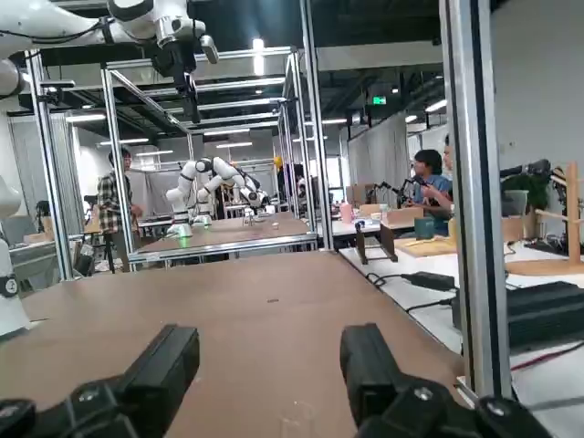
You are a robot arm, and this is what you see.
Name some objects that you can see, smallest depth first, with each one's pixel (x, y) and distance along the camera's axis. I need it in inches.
1. black power adapter: [426, 279], 36.9 in
2. cardboard box: [513, 229], 55.9 in
3. wooden stand: [386, 234], 57.1 in
4. green mug: [423, 226], 61.5 in
5. cardboard box: [405, 215], 95.5 in
6. pink bottle: [346, 209], 109.9 in
7. cardboard box: [365, 210], 114.5 in
8. cardboard box: [46, 221], 162.2 in
9. cardboard box: [36, 238], 163.2 in
10. cardboard box: [92, 227], 206.1 in
11. cardboard box: [356, 194], 240.2 in
12. green exit sign: [377, 99], 250.1 in

